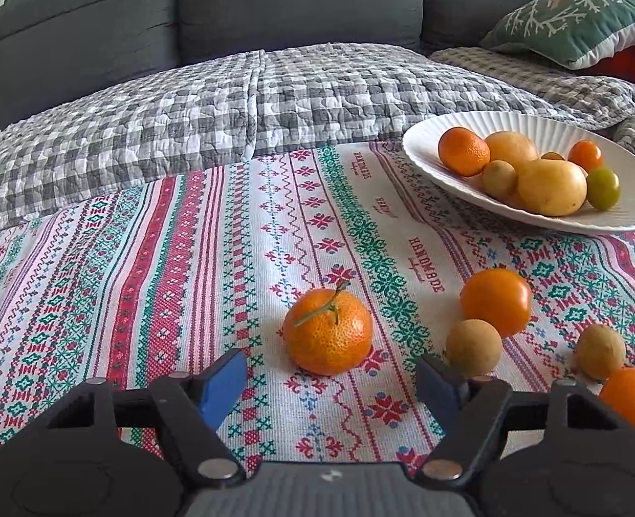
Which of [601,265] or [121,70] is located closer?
[601,265]

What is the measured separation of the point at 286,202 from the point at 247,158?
9.3 cm

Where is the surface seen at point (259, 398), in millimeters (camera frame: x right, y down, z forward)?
(-24, 57, 148)

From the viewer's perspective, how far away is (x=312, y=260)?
0.227m

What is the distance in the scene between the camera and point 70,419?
73 mm

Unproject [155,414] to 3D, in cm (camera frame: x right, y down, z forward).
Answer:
(-4.0, 3.8, 8.3)

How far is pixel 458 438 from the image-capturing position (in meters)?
0.069

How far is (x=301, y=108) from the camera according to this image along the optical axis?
35.7cm

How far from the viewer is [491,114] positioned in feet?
1.072

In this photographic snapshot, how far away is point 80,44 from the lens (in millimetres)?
682

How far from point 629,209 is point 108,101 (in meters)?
0.577

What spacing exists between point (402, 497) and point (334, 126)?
343 millimetres

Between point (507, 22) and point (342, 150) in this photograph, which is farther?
point (507, 22)

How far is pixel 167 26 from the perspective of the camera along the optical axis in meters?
0.727

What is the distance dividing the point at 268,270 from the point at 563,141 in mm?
293

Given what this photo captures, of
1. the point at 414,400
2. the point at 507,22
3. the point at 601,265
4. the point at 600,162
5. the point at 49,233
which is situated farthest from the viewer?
the point at 507,22

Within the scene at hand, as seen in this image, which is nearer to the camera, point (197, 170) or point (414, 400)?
point (414, 400)

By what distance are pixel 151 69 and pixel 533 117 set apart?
2.555 feet

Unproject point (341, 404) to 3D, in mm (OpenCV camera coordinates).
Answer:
(9, 60, 149)

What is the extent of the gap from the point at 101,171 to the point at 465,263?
333mm

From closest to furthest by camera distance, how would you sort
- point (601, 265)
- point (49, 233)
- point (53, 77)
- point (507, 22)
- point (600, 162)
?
1. point (601, 265)
2. point (600, 162)
3. point (49, 233)
4. point (507, 22)
5. point (53, 77)

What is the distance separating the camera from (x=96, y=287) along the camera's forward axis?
21.8 cm

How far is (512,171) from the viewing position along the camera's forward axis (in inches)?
9.11
